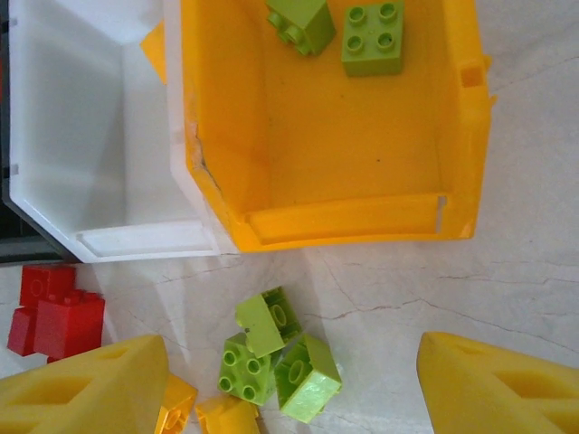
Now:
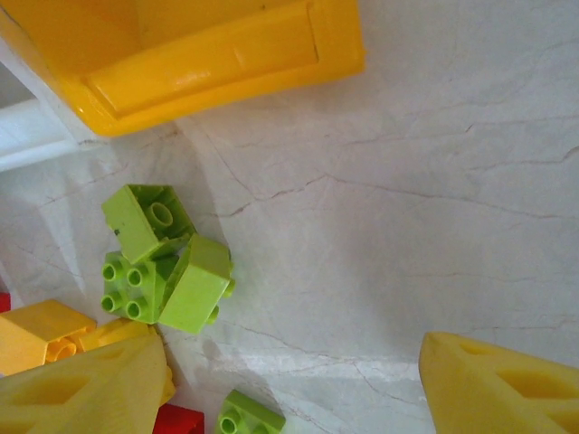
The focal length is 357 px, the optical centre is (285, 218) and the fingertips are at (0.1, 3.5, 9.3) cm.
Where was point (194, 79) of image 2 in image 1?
[332, 228]
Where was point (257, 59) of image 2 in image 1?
[386, 223]
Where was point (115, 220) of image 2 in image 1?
[247, 320]
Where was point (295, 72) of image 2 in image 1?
[415, 236]
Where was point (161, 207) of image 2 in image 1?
[278, 309]
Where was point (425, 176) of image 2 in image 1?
[506, 313]
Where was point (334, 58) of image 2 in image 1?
[448, 234]
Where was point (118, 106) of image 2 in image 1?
[265, 236]
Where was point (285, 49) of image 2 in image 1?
[411, 221]
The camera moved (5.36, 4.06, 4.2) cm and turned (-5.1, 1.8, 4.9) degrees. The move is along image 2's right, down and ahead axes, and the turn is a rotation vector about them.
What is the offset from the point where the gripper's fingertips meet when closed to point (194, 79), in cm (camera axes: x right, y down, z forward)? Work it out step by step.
In image 1: (332, 228)
Lens distortion: small
Corrected for the turn = (332, 228) rotated by (5.1, -1.8, -4.9) degrees = (320, 193)
Disparity in x = 320 - 194 = 126 px
Pixels from centre = 320 - 285 = 35 px
Depth = (focal length * move right - pixels from centre * move ahead) / disparity = (357 * 5.36 - 35 * 4.2) / 126 = (1913.52 - 147) / 126 = 1766.52 / 126 = 14.0 cm
Right of the camera = (x - centre x) * depth / focal length = (194 - 285) * 14.0 / 357 = -3.6 cm
Down from the camera = (y - centre y) * depth / focal length = (79 - 218) * 14.0 / 357 = -5.5 cm
From the fingertips = (right, down, depth) - fingertips = (-3.6, -5.5, 14.0) - (0.1, 3.5, 9.3) = (-3.7, -9.0, 4.7) cm
Between the fingers? no
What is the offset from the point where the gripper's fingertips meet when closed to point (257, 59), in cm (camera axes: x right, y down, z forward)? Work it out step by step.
In image 1: (386, 223)
Lens distortion: small
Corrected for the turn = (386, 223) rotated by (5.1, -1.8, -4.9) degrees = (373, 183)
Disparity in y = 183 - 59 = 124 px
Pixels from centre = 183 - 218 = -35 px
Depth = (focal length * move down - pixels from centre * move ahead) / disparity = (357 * 4.06 - (-35) * 4.2) / 124 = (1449.42 - (-147)) / 124 = 1596.42 / 124 = 12.9 cm
Right of the camera = (x - centre x) * depth / focal length = (257 - 285) * 12.9 / 357 = -1.0 cm
Down from the camera = (y - centre y) * depth / focal length = (59 - 218) * 12.9 / 357 = -5.7 cm
From the fingertips = (right, down, depth) - fingertips = (-1.0, -5.7, 12.9) - (0.1, 3.5, 9.3) = (-1.1, -9.2, 3.6) cm
Between the fingers? no
